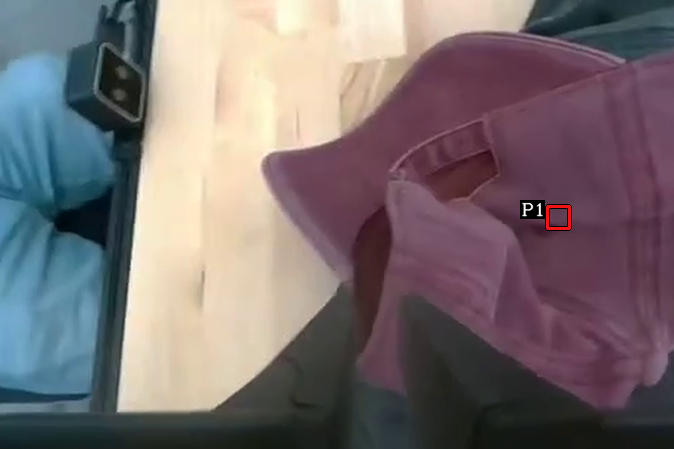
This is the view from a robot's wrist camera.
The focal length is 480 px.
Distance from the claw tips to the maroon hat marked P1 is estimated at 145 millimetres.
